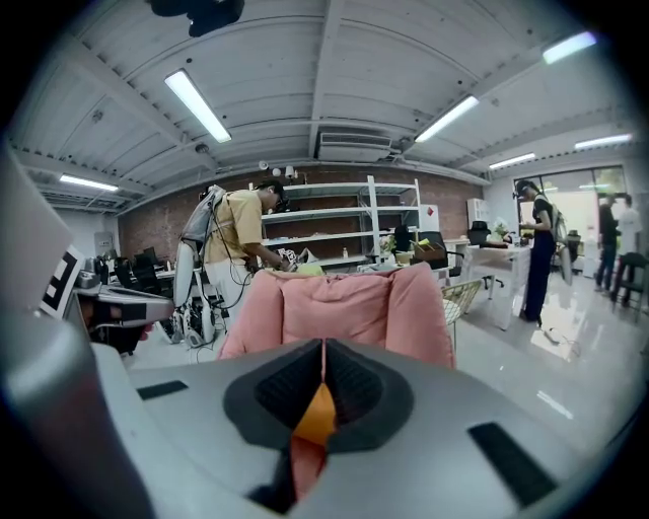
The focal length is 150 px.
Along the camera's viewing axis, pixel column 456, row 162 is 2.91 metres out.
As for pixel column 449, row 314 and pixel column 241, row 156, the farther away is pixel column 241, row 156.
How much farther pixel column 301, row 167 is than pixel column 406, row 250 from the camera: 0.57 metres.
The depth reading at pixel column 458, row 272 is 1.57 metres.
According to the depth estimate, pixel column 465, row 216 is 3.54 metres from the camera.
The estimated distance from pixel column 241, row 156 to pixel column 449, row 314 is 3.79 metres.
